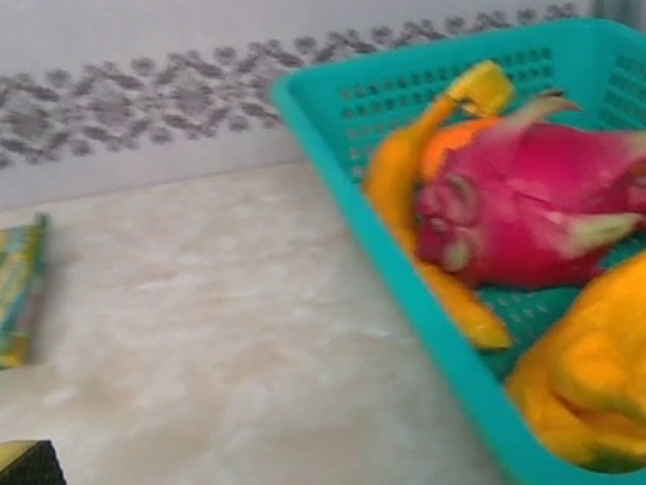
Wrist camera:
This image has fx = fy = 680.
In the camera's view, which direction should the gripper travel to get farther from the dragon fruit at (526,207), left or right?
=> left
Which direction, left or right, do you sweep the dragon fruit at (526,207) to get it closer to the gripper, as the camera sees it?
=> left
